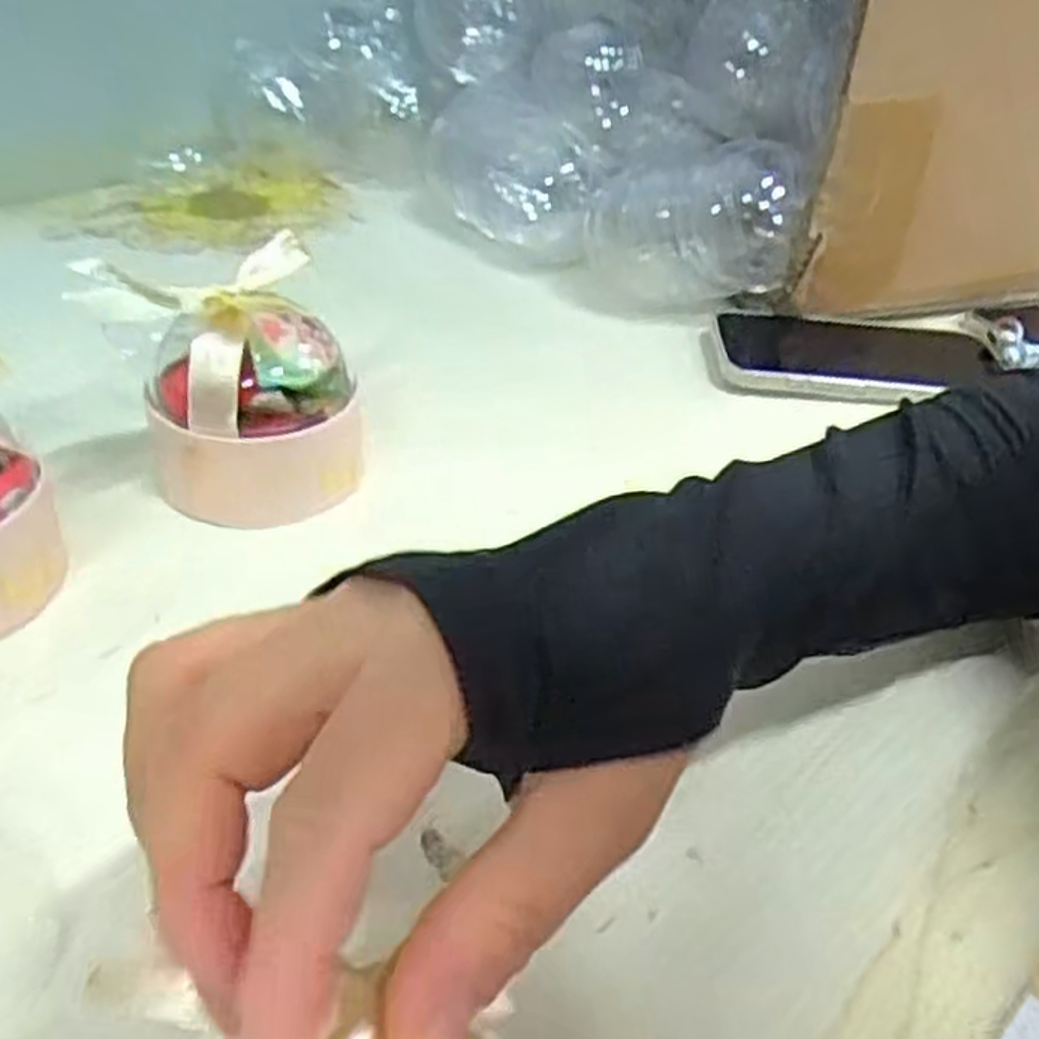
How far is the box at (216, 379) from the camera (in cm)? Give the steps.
Opposite edges: (74, 265), (357, 487)
Real span ≈ 14.1 cm
Span in the image = √((357 − 74)² + (487 − 265)²) = 360 px
Focal length ≈ 1020 px
Depth = focal length × real span / span in the image = 1020 × 14.1 / 360 = 40.0 cm
